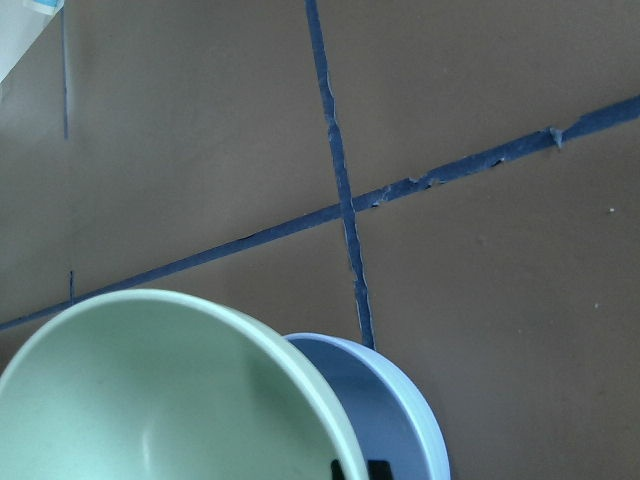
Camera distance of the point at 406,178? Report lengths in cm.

27.8 cm

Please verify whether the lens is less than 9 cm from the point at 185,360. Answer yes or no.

no

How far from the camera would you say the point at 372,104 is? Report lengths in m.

0.297 m

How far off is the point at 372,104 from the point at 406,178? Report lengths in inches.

2.2 in

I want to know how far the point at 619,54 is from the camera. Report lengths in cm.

21.3 cm

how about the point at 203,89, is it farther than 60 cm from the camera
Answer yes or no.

no

